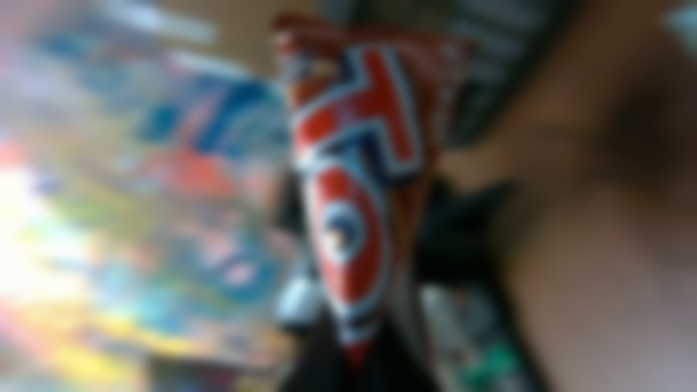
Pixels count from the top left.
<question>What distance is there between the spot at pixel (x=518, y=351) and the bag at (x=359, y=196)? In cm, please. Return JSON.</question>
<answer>{"value_cm": 40.3}</answer>
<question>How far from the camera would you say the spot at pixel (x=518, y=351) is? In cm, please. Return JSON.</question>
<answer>{"value_cm": 38.5}</answer>
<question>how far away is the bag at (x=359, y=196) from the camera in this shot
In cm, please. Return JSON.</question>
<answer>{"value_cm": 7.3}</answer>
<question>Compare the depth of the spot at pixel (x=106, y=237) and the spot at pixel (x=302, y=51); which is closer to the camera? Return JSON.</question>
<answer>{"value": "spot at pixel (x=302, y=51)"}</answer>
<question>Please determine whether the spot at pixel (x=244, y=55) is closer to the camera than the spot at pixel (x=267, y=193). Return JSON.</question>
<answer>{"value": true}</answer>
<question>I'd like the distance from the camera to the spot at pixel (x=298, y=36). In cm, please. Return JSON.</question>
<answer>{"value_cm": 8.8}</answer>
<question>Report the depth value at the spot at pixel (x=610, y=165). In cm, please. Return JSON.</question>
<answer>{"value_cm": 33.8}</answer>
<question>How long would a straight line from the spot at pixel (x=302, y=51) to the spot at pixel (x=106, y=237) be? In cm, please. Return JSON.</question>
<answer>{"value_cm": 125.3}</answer>
